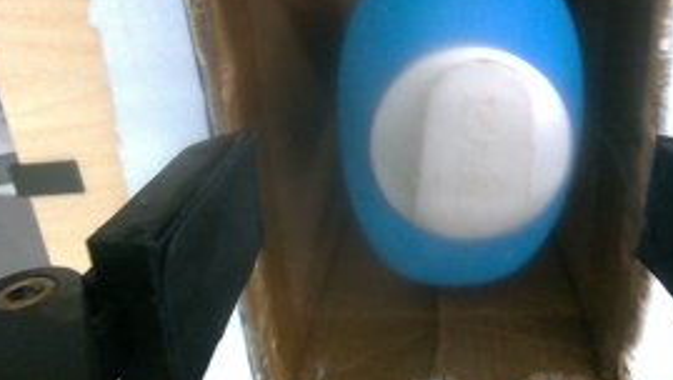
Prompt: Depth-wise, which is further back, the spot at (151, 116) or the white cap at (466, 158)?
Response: That's the spot at (151, 116).

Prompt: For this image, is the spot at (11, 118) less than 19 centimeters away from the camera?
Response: no

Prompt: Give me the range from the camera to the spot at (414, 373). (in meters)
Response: I'd say 0.153 meters.

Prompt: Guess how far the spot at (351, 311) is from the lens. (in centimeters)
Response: Around 17.8 centimeters.

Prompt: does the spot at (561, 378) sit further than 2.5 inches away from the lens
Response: yes

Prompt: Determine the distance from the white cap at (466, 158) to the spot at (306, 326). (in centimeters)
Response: Roughly 11.5 centimeters.

